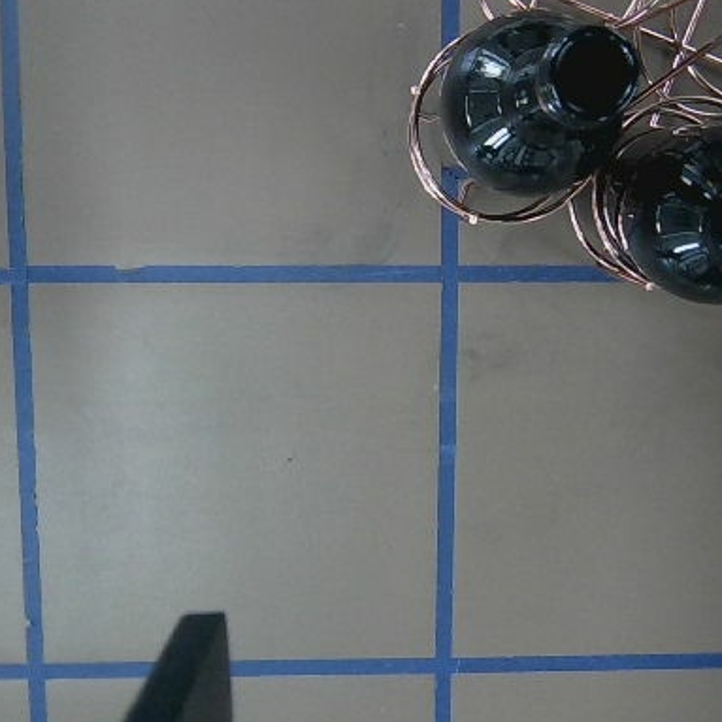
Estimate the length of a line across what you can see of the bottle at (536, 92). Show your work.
Physical size: about 6.6 cm
Opposite edges: (512, 191), (556, 15)
Apparent size = sqrt((556 - 512)^2 + (191 - 15)^2) = 181 px
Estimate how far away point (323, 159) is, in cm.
49.2
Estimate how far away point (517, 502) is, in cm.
52.1
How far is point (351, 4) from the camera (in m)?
0.483
